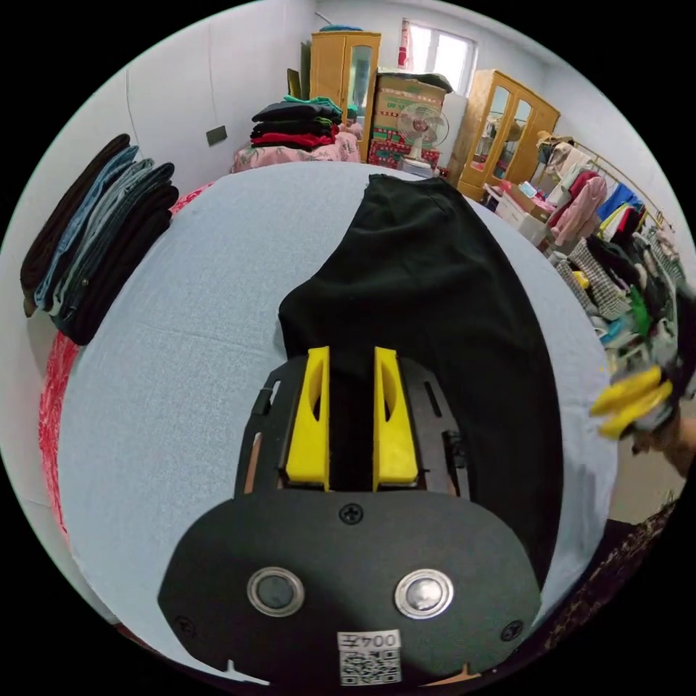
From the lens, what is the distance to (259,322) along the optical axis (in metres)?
0.18

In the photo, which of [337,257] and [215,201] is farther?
[215,201]

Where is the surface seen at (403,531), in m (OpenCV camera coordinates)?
(0.014, 0.047, 0.041)

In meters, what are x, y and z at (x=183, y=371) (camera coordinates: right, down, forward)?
(-0.159, 0.016, 0.156)

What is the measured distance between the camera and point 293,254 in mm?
222

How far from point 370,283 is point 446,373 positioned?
107mm

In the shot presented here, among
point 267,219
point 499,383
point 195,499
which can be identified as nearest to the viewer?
point 195,499

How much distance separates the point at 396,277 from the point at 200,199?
499 millimetres

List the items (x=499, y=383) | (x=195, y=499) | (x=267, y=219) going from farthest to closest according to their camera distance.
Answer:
(x=267, y=219)
(x=499, y=383)
(x=195, y=499)

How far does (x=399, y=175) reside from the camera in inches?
14.13

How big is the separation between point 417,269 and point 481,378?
0.429ft

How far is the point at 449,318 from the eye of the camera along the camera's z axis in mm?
185

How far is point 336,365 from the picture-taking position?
161 millimetres

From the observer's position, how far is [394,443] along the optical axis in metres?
0.07

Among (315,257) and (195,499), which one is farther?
(315,257)

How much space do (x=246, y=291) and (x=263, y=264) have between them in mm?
42

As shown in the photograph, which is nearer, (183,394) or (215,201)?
(183,394)

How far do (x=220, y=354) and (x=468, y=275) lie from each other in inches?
11.03

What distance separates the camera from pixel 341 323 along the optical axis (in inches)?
6.91

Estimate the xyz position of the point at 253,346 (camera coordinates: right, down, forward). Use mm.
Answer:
(-87, -7, 171)

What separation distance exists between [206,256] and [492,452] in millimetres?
399

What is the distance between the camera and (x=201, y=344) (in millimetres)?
169

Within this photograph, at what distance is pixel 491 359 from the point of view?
17.2 cm
